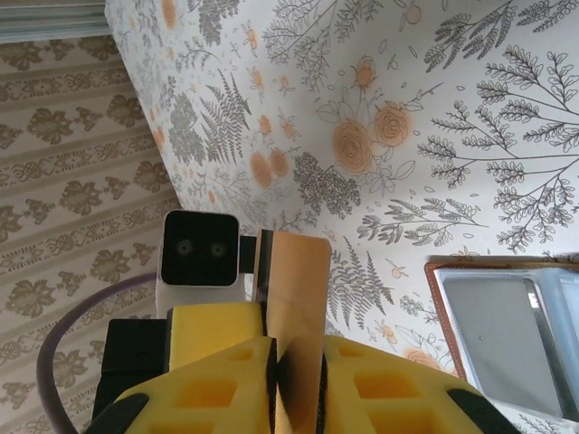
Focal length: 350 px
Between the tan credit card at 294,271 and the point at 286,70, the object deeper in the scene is the point at 286,70.
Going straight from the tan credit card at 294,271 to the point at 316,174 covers 9.4 in.
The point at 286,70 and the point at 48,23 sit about 23.4 in from each other.
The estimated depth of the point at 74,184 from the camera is 26.0 in.
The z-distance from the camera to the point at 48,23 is 24.9 in.
